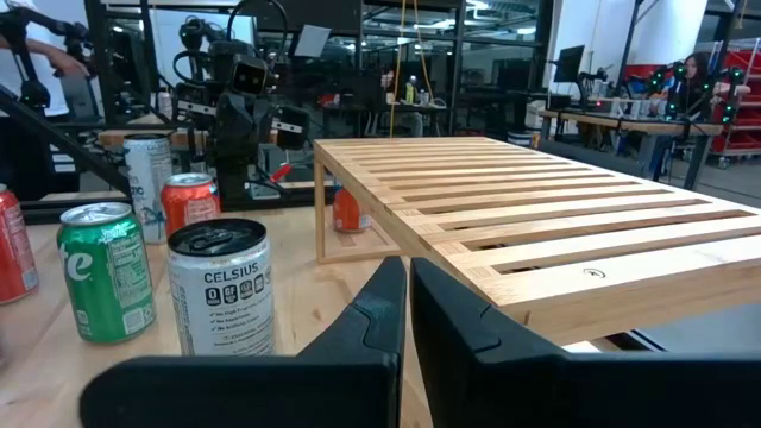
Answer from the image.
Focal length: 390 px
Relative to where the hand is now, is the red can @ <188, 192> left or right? Left.
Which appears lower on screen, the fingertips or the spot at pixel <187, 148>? The fingertips.
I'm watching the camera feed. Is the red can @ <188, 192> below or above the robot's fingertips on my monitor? Above.
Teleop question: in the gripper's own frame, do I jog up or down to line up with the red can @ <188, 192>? Down.
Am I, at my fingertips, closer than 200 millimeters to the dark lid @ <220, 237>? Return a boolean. True
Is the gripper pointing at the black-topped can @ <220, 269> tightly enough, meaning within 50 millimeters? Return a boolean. False
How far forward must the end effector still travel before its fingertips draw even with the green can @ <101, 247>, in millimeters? Around 200 millimeters.
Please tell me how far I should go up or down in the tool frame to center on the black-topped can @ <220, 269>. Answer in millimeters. 45 millimeters down.
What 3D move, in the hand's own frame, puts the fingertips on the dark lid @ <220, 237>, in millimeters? 103 millimeters left, 38 millimeters down, 109 millimeters forward.
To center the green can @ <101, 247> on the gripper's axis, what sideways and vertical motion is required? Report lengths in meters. 0.250 meters left, 0.090 meters down.
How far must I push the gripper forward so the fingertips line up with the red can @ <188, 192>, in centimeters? Around 33.5 centimeters.
